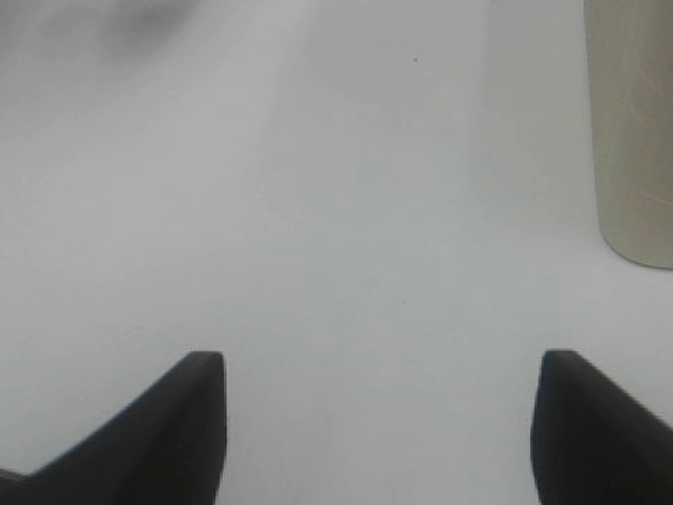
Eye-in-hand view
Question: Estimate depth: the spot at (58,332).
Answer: about 16.8 inches

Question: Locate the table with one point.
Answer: (353,186)

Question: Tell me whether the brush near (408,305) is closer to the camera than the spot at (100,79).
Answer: This image doesn't seem to have a brush in it.

